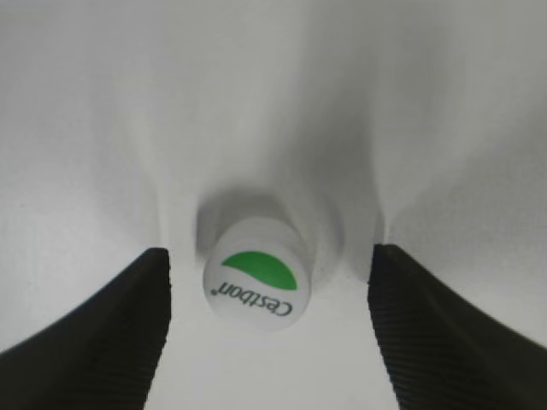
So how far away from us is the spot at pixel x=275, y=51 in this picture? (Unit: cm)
The depth is 10.5 cm.
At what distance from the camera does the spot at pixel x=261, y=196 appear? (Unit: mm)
That's 119 mm.
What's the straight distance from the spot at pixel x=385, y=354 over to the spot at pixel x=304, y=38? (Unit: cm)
About 8.3 cm apart.
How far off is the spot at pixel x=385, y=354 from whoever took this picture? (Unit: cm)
It's 10.9 cm away.
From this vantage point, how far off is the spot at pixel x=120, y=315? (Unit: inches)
Maybe 3.4 in.
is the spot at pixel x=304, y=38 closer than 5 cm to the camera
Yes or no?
no
